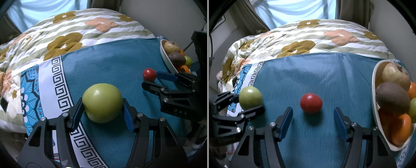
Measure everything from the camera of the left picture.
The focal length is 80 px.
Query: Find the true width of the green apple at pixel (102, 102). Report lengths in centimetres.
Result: around 4.8 centimetres
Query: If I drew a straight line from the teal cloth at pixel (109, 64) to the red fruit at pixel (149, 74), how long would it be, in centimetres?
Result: around 8.6 centimetres
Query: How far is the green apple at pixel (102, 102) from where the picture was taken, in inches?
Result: around 3.2 inches
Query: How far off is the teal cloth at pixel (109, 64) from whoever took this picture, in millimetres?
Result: around 167 millimetres
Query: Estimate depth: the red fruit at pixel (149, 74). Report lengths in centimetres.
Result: around 14.3 centimetres
